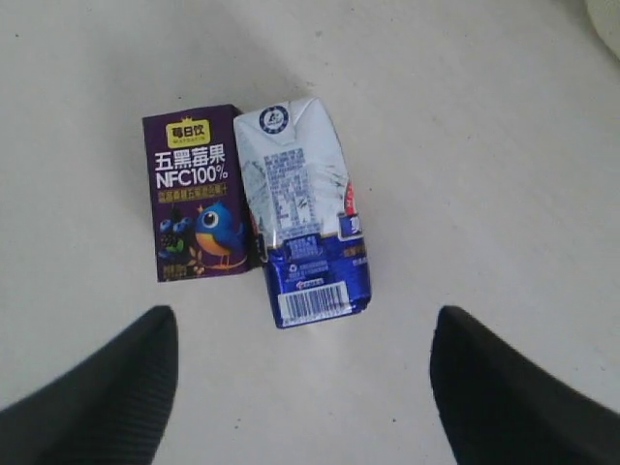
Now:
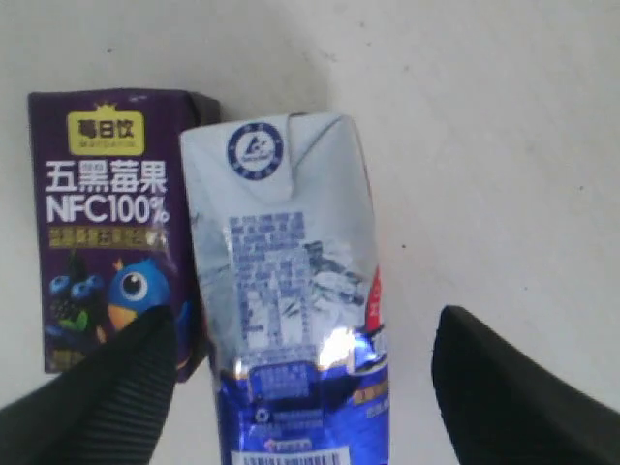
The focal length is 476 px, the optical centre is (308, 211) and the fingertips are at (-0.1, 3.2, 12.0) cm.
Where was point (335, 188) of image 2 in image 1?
[318, 133]
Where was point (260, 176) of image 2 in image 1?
[277, 131]
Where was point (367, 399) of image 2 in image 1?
[352, 254]
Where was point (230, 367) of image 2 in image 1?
[272, 243]
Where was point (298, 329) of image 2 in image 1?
[308, 214]
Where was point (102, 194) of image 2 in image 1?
[187, 168]
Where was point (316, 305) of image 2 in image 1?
[316, 199]
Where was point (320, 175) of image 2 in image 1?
[309, 127]
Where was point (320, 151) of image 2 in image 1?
[307, 115]
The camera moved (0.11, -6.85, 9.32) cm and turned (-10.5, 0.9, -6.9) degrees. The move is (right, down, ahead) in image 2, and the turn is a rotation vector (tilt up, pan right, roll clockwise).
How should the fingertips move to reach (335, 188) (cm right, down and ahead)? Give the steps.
In image 1: (318, 133)
Lens distortion: small
With the camera's turn undone = (318, 133) rotated by (10.5, -0.9, 6.9) degrees = (326, 41)
Disparity in y = 41 - 188 = -147 px
Pixels from centre = 41 - 211 = -170 px
Depth = (focal length · move down - pixels from centre · move ahead) / disparity = (476 · (-6.85) - (-170) · 9.32) / (-147) = (-3260.6 - (-1584.4)) / (-147) = -1676.2 / (-147) = 11.4 cm
Right of the camera = (x - centre x) · depth / focal length = (335 - 308) · 11.4 / 476 = 0.6 cm
Down from the camera = (y - centre y) · depth / focal length = (188 - 211) · 11.4 / 476 = -0.6 cm
Offset = (right, down, depth) - fingertips = (0.6, -0.6, 11.4) - (-0.1, 3.2, 12.0) = (0.7, -3.8, -0.6) cm
Would the fingertips close on that exact spot? no
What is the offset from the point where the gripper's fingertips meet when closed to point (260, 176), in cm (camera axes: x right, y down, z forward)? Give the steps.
In image 1: (277, 131)
Lens distortion: small
With the camera's turn undone = (277, 131) rotated by (10.5, -0.9, 6.9) degrees = (284, 34)
Disparity in y = 34 - 176 = -142 px
Pixels from centre = 34 - 211 = -177 px
Depth = (focal length · move down - pixels from centre · move ahead) / disparity = (476 · (-6.85) - (-177) · 9.32) / (-142) = (-3260.6 - (-1649.64)) / (-142) = -1610.96 / (-142) = 11.3 cm
Right of the camera = (x - centre x) · depth / focal length = (260 - 308) · 11.3 / 476 = -1.1 cm
Down from the camera = (y - centre y) · depth / focal length = (176 - 211) · 11.3 / 476 = -0.8 cm
Offset = (right, down, depth) - fingertips = (-1.1, -0.8, 11.3) - (-0.1, 3.2, 12.0) = (-1.0, -4.0, -0.7) cm
Would the fingertips close on that exact spot? no
